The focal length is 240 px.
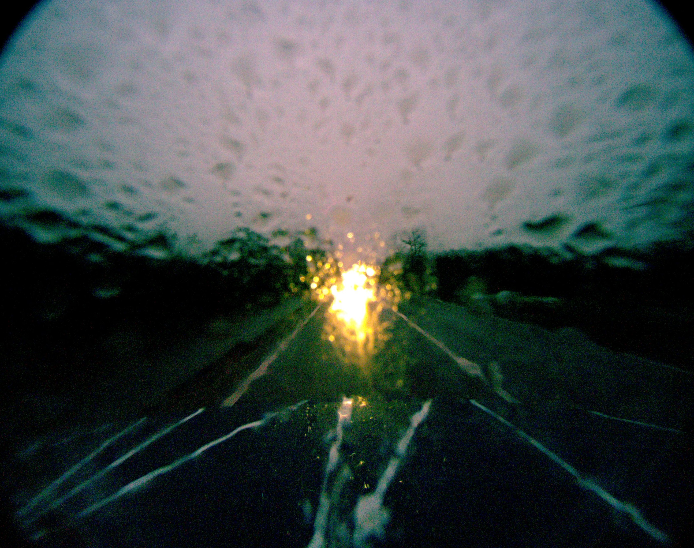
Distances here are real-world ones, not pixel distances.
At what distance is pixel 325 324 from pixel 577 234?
24.1 ft

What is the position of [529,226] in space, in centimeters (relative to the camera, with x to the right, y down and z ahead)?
(146, -37, 195)

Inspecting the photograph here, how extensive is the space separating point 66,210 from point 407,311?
6239 cm

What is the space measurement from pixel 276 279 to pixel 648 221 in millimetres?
28711

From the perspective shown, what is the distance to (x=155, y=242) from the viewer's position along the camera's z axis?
64.2 metres

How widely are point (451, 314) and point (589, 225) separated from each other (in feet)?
29.2

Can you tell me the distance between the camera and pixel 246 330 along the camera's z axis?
8.46m

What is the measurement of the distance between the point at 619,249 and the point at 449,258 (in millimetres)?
25853

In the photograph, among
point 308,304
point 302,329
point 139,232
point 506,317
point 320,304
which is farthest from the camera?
point 139,232

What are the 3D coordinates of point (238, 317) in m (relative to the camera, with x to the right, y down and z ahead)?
(-4.92, 2.01, 11.05)

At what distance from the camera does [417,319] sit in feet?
29.3

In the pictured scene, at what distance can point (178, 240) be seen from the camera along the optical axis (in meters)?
67.1

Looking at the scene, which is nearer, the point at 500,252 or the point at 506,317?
the point at 506,317

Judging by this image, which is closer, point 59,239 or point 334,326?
point 334,326

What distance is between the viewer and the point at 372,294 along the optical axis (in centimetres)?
1990

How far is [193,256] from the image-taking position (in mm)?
58872

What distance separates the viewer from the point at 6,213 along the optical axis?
32.8m

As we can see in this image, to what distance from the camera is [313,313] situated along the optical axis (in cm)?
1064

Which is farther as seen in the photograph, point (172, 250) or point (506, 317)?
point (172, 250)

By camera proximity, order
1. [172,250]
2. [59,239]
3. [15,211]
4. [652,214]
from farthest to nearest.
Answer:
[172,250]
[59,239]
[15,211]
[652,214]

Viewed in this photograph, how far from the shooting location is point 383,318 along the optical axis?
917 cm

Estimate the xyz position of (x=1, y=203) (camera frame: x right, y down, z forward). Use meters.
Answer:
(-43.71, -8.78, 31.10)

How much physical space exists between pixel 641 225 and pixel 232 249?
70.5 meters
